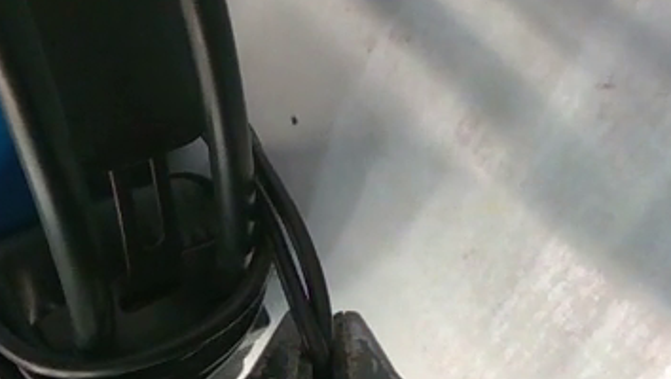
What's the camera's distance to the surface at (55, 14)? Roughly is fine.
Looks like 0.11 m.
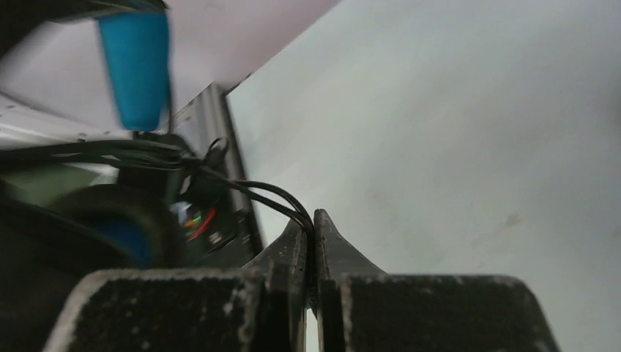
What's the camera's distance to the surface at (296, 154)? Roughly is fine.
Looks like 0.48 m.
